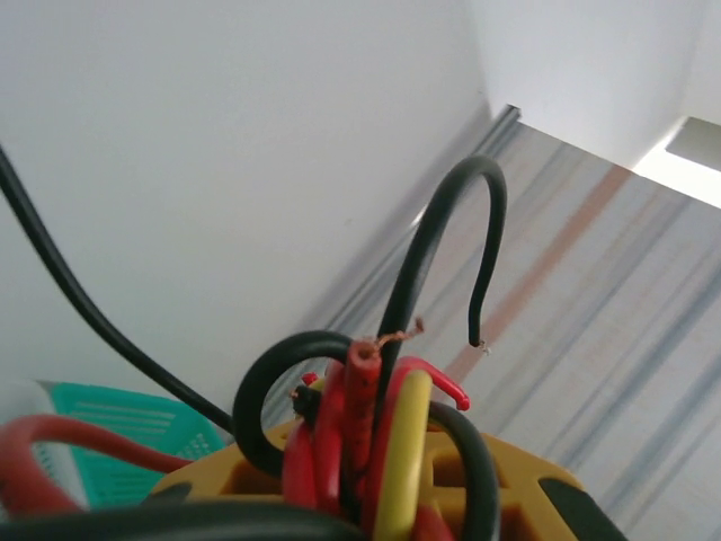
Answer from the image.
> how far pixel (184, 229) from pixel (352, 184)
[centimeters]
31.9 centimeters
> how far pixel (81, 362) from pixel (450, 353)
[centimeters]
60.6 centimeters
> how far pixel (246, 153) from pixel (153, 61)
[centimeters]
17.2 centimeters
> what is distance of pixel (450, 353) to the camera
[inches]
32.4 inches
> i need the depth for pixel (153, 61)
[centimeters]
49.4 centimeters
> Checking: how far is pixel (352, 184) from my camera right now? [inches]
32.0 inches
